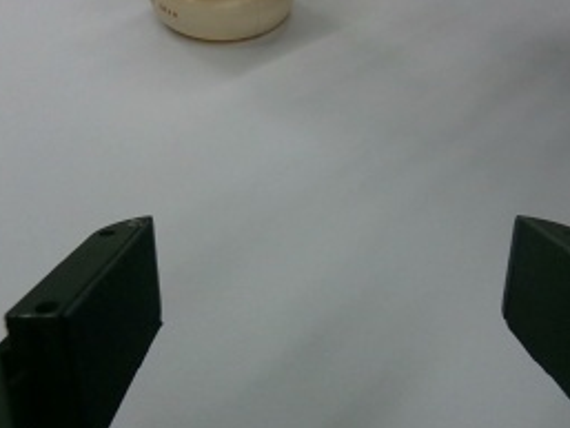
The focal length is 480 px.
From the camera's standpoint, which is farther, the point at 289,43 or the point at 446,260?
the point at 289,43

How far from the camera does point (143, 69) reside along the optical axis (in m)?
0.312

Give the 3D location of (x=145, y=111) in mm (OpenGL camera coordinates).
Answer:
(-82, 60, -285)

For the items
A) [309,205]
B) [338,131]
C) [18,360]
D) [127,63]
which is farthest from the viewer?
[127,63]

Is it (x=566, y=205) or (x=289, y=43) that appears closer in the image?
(x=566, y=205)

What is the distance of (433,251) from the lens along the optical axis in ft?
0.749

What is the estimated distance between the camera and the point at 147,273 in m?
0.094

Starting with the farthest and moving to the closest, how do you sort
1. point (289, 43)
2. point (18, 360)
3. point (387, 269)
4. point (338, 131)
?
point (289, 43) > point (338, 131) > point (387, 269) > point (18, 360)

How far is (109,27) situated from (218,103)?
0.119 metres

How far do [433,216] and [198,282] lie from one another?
0.396 feet

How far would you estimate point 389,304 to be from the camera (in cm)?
20.9

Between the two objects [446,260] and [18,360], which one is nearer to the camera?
[18,360]

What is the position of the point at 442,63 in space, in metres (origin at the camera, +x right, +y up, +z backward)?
(0.110, 0.105, -0.331)

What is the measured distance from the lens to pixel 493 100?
30.6cm

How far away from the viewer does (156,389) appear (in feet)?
0.597

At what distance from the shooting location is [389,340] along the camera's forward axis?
0.199 metres

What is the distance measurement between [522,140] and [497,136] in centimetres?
1.4

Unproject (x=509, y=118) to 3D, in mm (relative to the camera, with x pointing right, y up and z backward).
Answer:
(139, 59, -295)

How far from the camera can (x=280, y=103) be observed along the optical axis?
0.296 metres

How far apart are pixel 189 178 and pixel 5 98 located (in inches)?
5.21

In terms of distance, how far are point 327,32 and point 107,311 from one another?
0.318 meters

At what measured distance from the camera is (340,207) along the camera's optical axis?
24.4 cm

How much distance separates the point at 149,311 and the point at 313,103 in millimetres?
225
